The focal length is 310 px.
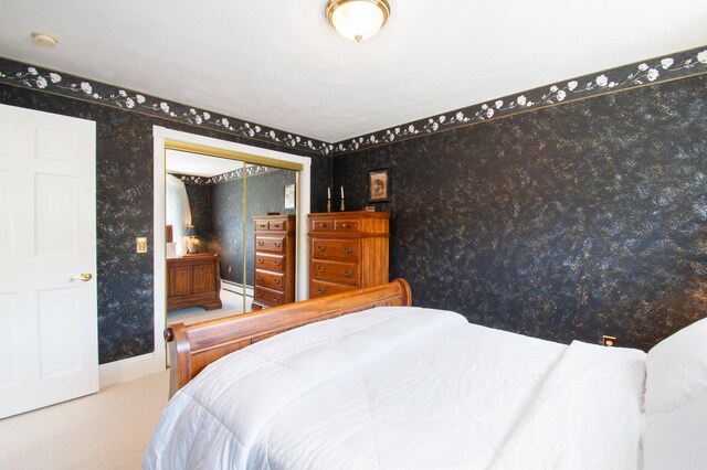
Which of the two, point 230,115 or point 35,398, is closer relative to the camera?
point 35,398

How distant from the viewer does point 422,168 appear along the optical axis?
341 centimetres

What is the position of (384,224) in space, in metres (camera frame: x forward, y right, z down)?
(3.59, 0.37, -0.12)

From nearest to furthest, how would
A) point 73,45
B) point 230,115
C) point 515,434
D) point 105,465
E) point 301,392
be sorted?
1. point 515,434
2. point 301,392
3. point 105,465
4. point 73,45
5. point 230,115

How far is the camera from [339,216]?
11.6ft

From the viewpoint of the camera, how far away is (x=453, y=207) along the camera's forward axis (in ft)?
10.4

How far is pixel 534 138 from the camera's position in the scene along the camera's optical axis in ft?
8.73

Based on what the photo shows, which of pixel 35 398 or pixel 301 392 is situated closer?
pixel 301 392

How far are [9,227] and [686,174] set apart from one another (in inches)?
181

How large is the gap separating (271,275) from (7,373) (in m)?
2.28

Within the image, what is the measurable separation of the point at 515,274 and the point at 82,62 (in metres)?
3.83

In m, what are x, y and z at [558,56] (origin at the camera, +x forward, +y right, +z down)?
(2.16, 1.43, -1.25)

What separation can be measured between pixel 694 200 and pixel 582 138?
0.79 meters

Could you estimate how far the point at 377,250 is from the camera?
11.5ft

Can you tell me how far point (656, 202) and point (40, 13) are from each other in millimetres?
4044

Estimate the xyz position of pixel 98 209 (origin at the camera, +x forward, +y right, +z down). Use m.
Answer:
(2.58, -2.13, -0.22)

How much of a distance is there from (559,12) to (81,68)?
3.28m

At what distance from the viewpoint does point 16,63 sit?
88.4 inches

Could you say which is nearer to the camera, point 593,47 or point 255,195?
point 593,47

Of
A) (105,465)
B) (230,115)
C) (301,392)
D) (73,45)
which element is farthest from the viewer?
(230,115)

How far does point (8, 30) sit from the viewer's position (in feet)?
6.23

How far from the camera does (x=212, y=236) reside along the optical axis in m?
3.47

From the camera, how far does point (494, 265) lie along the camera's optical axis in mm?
2885
